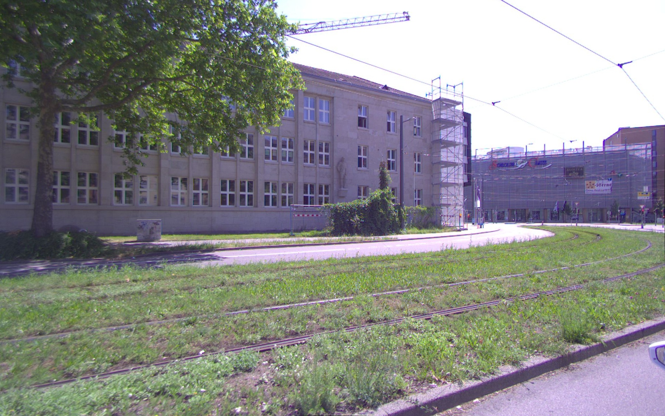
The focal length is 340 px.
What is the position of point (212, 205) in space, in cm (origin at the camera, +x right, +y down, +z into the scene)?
(-873, -33, 2432)

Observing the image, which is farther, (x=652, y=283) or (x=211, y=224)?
(x=211, y=224)

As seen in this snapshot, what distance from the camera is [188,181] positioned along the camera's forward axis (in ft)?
78.3

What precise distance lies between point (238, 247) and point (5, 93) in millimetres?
17421

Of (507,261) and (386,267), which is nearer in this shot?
(386,267)

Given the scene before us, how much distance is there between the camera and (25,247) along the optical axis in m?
11.7

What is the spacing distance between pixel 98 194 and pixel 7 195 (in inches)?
172

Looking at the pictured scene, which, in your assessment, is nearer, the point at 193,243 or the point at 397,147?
the point at 193,243

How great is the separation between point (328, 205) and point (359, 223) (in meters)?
2.59

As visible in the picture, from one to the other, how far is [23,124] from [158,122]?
12.8m

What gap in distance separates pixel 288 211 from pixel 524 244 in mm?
13366

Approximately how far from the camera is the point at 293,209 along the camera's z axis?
27.4 meters

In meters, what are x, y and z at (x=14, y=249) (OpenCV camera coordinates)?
(-10.81, 1.25, 11.48)

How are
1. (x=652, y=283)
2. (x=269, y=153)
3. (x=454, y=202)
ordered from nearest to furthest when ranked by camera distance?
1. (x=652, y=283)
2. (x=269, y=153)
3. (x=454, y=202)

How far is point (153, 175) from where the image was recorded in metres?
28.0

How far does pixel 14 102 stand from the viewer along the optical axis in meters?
19.6

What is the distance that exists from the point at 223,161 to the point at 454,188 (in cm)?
2214

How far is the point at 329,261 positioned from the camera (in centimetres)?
884

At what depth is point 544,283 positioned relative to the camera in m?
6.45

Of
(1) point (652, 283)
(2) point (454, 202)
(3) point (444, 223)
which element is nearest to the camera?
(1) point (652, 283)

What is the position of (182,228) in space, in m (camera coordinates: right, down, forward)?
(-10.10, 1.12, 22.50)

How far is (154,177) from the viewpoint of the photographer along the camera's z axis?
905 inches

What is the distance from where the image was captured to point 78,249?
40.5 feet
